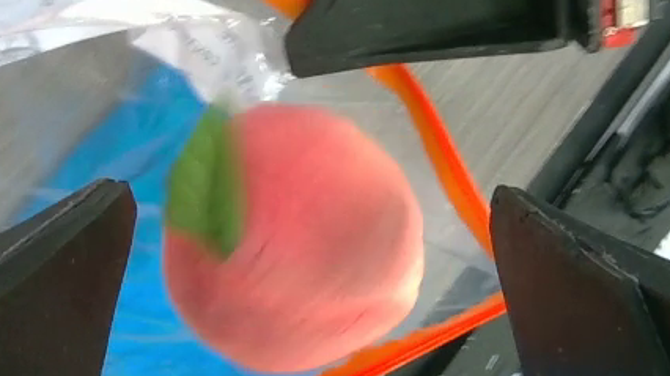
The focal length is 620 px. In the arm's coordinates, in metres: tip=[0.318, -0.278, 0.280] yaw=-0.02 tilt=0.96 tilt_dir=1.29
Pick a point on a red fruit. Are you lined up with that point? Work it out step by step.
Red fruit: at (320, 277)
Where the gripper would land, going straight down: (271, 183)
Error right in the image ~ 0.012 m
Error up in the image ~ -0.026 m
Image right, in the arm's axes = (cos(yaw), sin(yaw)) = (cos(-0.02), sin(-0.02)) = (1.000, -0.020)
Image up, in the arm's axes = (-sin(yaw), cos(yaw)) = (0.020, 1.000)
Move = error right * image right + error up * image up = 0.012 * (1.000, -0.020) + (-0.026) * (0.020, 1.000) = (0.011, -0.026) m
New position = tip + move = (0.318, -0.278) + (0.011, -0.026) = (0.329, -0.304) m
Length of the move = sqrt(0.011**2 + (-0.026)**2) = 0.028 m
Lined up (within 0.02 m)? 0.028 >= 0.02, so no
